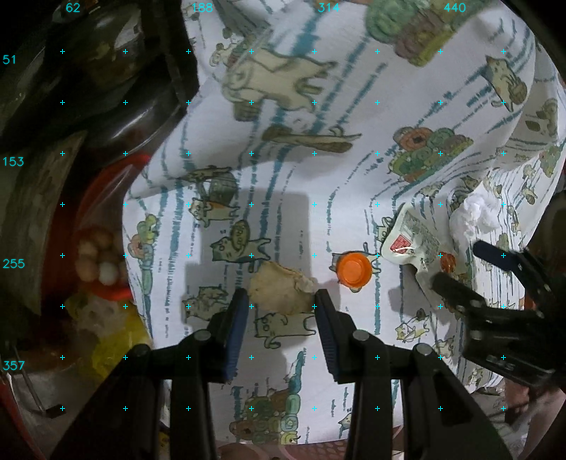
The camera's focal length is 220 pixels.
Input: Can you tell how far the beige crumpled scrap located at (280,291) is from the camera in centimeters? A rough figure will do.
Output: 13cm.
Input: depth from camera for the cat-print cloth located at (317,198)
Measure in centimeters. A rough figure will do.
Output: 19cm.
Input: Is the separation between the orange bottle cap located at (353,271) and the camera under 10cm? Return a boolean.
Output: False
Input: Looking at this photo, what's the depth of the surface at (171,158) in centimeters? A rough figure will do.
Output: 10cm.
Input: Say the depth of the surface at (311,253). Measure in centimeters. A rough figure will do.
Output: 19cm.
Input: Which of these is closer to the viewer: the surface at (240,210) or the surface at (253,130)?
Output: The surface at (253,130).
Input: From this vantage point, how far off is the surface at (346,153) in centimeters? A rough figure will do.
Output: 13cm.
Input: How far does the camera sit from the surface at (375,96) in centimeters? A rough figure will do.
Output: 7cm.
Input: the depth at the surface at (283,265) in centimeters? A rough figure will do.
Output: 18cm.
